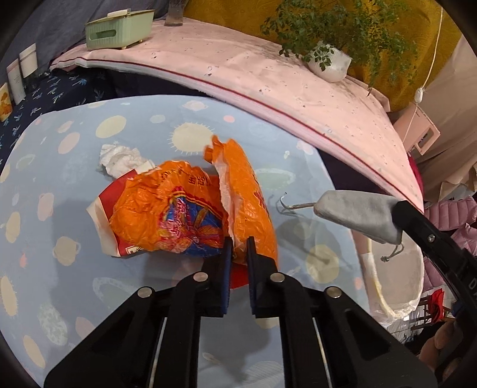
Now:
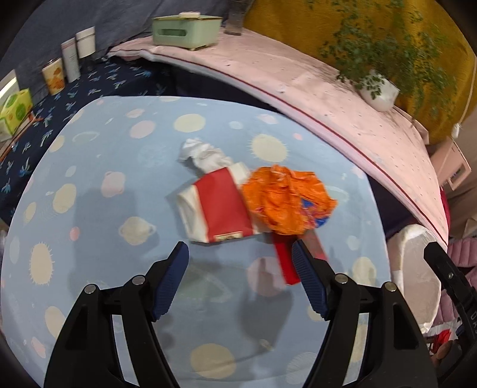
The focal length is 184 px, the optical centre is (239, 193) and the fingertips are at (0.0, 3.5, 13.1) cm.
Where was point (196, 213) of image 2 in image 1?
[103, 225]
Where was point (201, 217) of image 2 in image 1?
[108, 229]
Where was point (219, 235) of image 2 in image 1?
[129, 246]
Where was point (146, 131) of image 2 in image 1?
[71, 144]
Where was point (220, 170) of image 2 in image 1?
[128, 173]
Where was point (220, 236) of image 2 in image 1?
[130, 247]
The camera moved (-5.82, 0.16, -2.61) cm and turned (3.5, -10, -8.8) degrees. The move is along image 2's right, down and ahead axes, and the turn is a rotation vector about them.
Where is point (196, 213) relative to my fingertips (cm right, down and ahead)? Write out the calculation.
Same point in image 1: (103, 225)
Lens distortion: too large to triangulate
Depth by eye ≈ 17.2 cm
Right of the camera = (x - centre x) · depth / focal length = (196 - 239) · 17.2 / 184 = -4.0 cm
Down from the camera = (y - centre y) · depth / focal length = (213 - 193) · 17.2 / 184 = 1.9 cm
From the fingertips = (right, down, depth) - fingertips = (-4.0, 1.9, 17.2) - (0.0, 3.5, 13.1) = (-4.0, -1.6, 4.1) cm
Between the fingers? no
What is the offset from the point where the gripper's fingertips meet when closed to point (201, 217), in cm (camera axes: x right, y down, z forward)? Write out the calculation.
Same point in image 1: (108, 229)
Lens distortion: too large to triangulate
Depth by eye ≈ 17.3 cm
Right of the camera = (x - centre x) · depth / focal length = (201 - 239) · 17.3 / 184 = -3.6 cm
Down from the camera = (y - centre y) · depth / focal length = (217 - 193) · 17.3 / 184 = 2.3 cm
From the fingertips = (right, down, depth) - fingertips = (-3.6, 2.3, 17.3) - (0.0, 3.5, 13.1) = (-3.6, -1.2, 4.2) cm
Between the fingers? no
